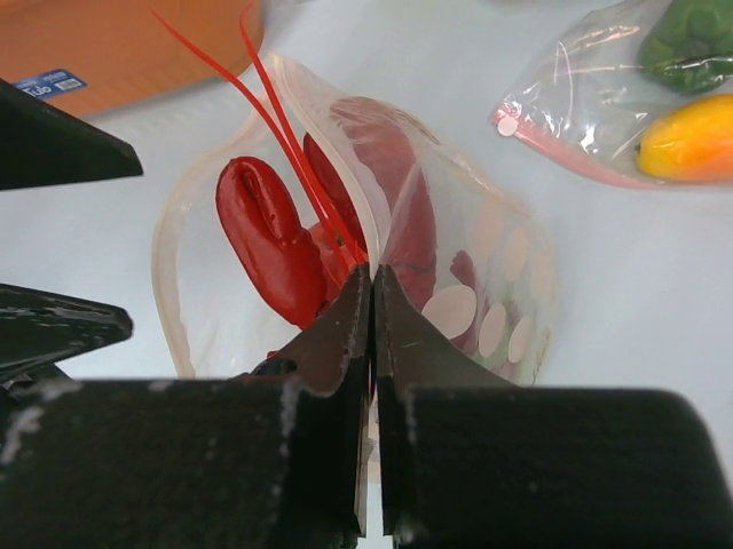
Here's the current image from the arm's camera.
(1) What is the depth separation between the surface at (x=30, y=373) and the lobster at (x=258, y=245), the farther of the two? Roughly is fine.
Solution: Roughly 4 centimetres farther from the camera.
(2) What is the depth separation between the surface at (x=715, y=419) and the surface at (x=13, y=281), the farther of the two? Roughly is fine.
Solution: Roughly 12 centimetres farther from the camera.
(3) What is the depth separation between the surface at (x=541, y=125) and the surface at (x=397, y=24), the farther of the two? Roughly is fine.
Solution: Roughly 6 centimetres farther from the camera.
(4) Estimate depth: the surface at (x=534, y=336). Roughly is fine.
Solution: 36 centimetres or so.
